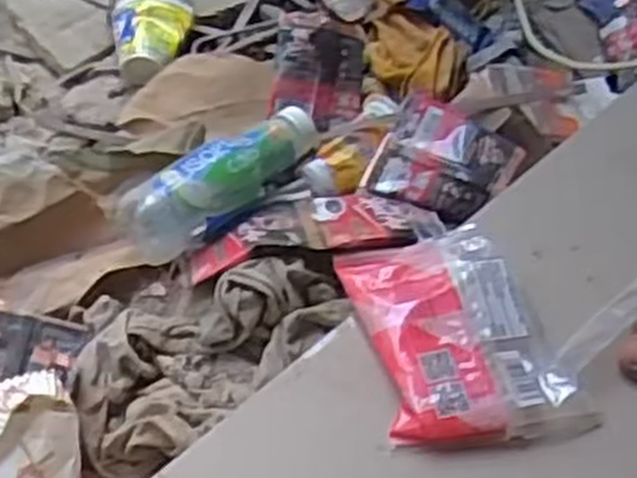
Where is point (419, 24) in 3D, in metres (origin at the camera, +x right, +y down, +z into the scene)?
(0.092, -0.196, 0.847)

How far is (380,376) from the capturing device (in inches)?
23.89

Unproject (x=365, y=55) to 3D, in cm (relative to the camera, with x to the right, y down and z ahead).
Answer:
(4.3, -16.7, 84.2)

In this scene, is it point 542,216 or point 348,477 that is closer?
point 348,477

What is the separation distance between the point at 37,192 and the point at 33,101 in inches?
5.43

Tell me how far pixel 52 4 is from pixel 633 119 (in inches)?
20.37

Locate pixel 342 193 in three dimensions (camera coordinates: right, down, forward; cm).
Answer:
(2.0, -3.8, 76.3)

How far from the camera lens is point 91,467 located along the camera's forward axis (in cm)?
63.3

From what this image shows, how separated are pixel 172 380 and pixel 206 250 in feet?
0.35

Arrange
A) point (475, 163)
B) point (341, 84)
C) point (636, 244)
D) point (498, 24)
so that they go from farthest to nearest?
point (498, 24) > point (341, 84) > point (475, 163) > point (636, 244)

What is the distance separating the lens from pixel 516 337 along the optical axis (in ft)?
2.01

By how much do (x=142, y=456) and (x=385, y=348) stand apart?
183 millimetres

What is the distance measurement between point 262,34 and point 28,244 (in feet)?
0.95

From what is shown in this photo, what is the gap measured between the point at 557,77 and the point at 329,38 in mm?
213

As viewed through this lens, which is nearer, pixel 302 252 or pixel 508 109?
pixel 302 252

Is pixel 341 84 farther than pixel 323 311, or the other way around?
pixel 341 84

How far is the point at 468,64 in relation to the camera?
0.87 m

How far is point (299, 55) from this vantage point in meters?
0.80

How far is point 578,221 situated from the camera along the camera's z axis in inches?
26.73

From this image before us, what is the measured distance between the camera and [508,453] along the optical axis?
580 millimetres

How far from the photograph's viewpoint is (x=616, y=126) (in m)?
0.73

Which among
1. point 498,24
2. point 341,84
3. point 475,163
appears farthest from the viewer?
point 498,24

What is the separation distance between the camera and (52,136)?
778 mm
